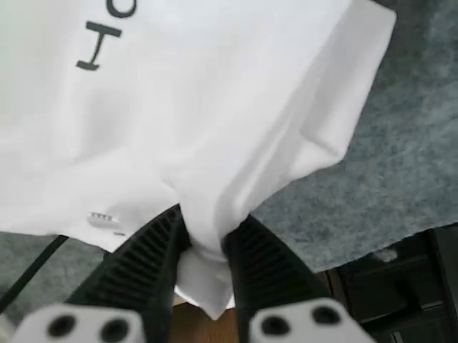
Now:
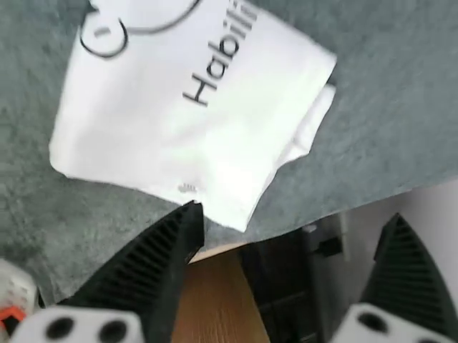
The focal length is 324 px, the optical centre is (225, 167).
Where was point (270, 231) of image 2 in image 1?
hidden
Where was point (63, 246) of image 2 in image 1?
[32, 293]
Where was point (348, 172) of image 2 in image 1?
[436, 168]
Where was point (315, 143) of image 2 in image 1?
[364, 127]
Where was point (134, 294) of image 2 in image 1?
on the gripper
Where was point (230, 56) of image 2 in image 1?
out of view
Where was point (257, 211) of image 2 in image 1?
hidden
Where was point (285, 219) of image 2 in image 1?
[326, 247]
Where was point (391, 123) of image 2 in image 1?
out of view
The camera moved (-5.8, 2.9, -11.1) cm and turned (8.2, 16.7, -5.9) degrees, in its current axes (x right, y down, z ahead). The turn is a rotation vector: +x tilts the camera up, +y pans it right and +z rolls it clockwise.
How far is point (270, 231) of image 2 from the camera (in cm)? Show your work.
Same point in image 1: hidden, so can't triangulate
Depth by eye ≈ 29.6 cm
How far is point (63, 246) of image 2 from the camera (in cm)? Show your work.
Same point in image 1: (32, 293)
Lens distortion: small
Corrected for the turn = (32, 293) rotated by (-8.2, -16.7, 5.9) degrees = (-176, 363)
Disparity in x = -176 - 63 = -239 px
Pixels from centre = -176 - 225 = -401 px
Depth = (focal length × move right - pixels from centre × move ahead) / disparity = (324 × (-5.8) - (-401) × (-11.1)) / (-239) = (-1879.2 - 4451.1) / (-239) = -6330.3 / (-239) = 26.5 cm
